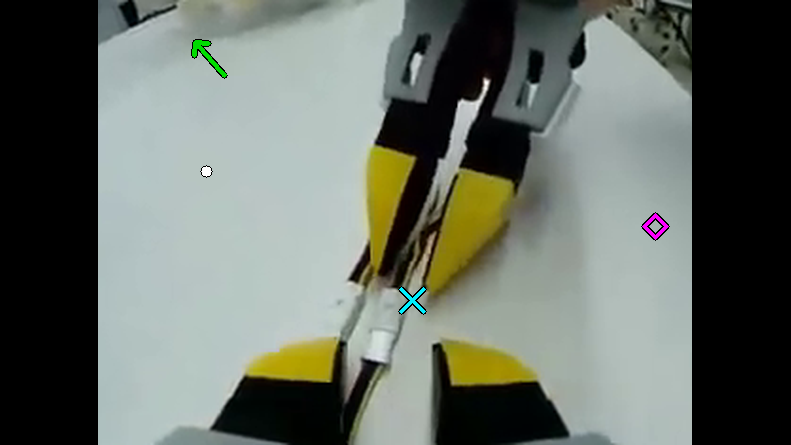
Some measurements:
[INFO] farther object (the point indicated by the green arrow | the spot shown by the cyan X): the point indicated by the green arrow
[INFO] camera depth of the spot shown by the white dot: 25.2 cm
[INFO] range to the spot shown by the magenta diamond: 18.1 cm
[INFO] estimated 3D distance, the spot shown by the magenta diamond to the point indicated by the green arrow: 67.8 cm
